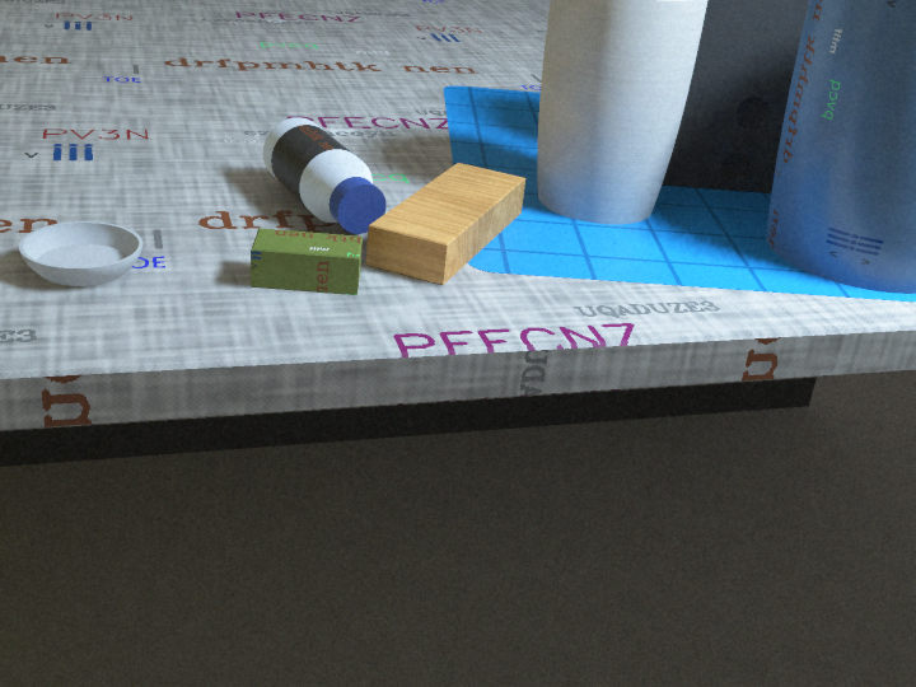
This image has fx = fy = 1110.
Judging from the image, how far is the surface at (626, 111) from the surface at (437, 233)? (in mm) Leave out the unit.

151

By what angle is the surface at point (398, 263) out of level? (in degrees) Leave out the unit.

90

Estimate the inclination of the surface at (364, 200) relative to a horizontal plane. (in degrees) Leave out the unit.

90

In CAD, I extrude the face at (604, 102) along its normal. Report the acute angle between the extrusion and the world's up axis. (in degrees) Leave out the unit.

87

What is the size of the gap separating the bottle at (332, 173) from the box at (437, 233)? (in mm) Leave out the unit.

7

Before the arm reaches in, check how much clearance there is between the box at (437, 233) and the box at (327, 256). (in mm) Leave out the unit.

10

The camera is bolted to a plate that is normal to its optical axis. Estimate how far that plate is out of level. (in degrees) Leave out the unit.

62

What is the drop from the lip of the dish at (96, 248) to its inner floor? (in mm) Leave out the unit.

10

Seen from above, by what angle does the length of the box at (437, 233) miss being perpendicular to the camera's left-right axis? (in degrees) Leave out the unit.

19

